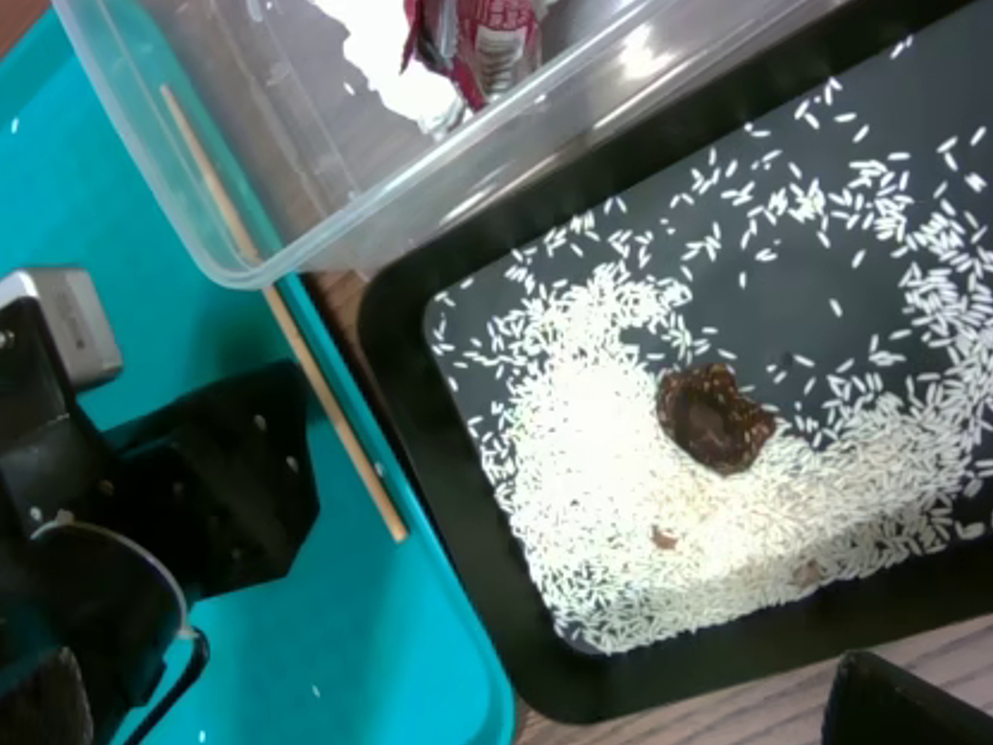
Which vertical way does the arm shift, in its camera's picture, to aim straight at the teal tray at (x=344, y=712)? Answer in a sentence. Seen from the hand camera, aiming at the teal tray at (x=344, y=712) calls for a shift down.
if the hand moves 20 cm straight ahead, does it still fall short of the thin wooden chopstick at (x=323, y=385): Yes
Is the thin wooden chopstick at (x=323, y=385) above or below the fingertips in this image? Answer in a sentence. The thin wooden chopstick at (x=323, y=385) appears above the fingertips in the image.
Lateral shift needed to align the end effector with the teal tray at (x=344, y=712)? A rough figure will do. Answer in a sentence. The side offset from the fingertips to the teal tray at (x=344, y=712) works out to 5 cm to the left.
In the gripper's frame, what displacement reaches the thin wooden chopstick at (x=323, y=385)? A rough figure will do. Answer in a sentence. Using the gripper's own axes, the move from the fingertips to the thin wooden chopstick at (x=323, y=385) is 6 cm to the left, 6 cm down and 25 cm forward.
